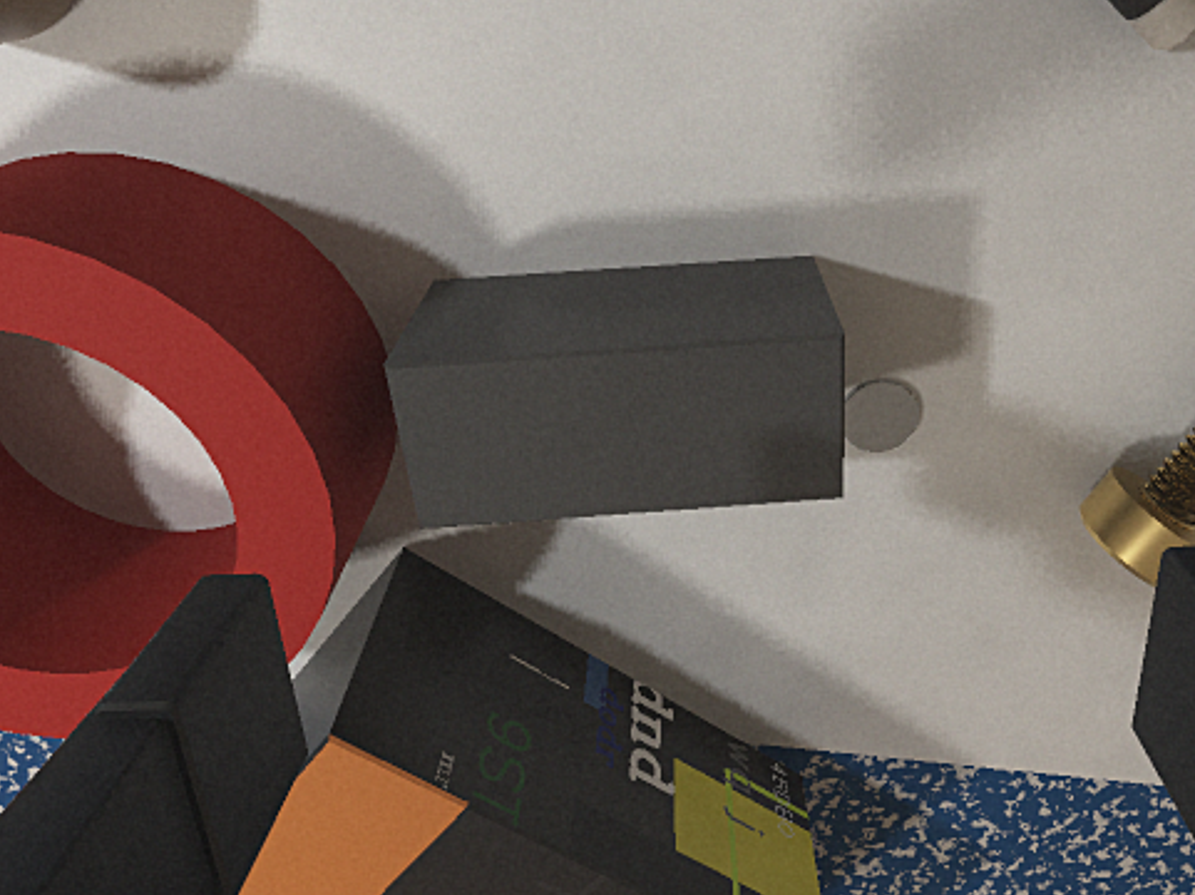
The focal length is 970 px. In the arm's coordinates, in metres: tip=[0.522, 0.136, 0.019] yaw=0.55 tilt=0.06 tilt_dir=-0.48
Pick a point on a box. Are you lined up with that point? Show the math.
Box: pixel (622, 391)
Spot straight below the gripper: (699, 373)
Offset right in the image: about -0.015 m
Offset up in the image: about -0.004 m
Image right, in the arm's axes = (cos(yaw), sin(yaw)) = (cos(0.55), sin(0.55)) = (0.853, 0.523)
Image up, in the arm's axes = (-sin(yaw), cos(yaw)) = (-0.523, 0.853)
Move = offset right * image right + offset up * image up = -0.015 * (0.853, 0.523) + (-0.004) * (-0.523, 0.853) = (-0.011, -0.011) m
Target = tip + move = (0.522, 0.136) + (-0.011, -0.011) = (0.511, 0.125) m
Length of the move = sqrt((-0.011)^2 + (-0.011)^2) = 0.016 m
Lined up (within 0.02 m)? 0.016 < 0.02, so yes
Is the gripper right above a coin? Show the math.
Coin: pixel (880, 416)
Spot straight below the gripper: (699, 373)
Offset right in the image: about 0.043 m
Offset up in the image: about -0.035 m
Image right, in the arm's axes = (cos(yaw), sin(yaw)) = (cos(0.55), sin(0.55)) = (0.853, 0.523)
Image up, in the arm's axes = (-sin(yaw), cos(yaw)) = (-0.523, 0.853)
Move = offset right * image right + offset up * image up = 0.043 * (0.853, 0.523) + (-0.035) * (-0.523, 0.853) = (0.055, -0.007) m
Target = tip + move = (0.522, 0.136) + (0.055, -0.007) = (0.577, 0.129) m
Length of the move = sqrt(0.055^2 + (-0.007)^2) = 0.055 m
Lined up (within 0.02 m)? 0.055 >= 0.02, so no
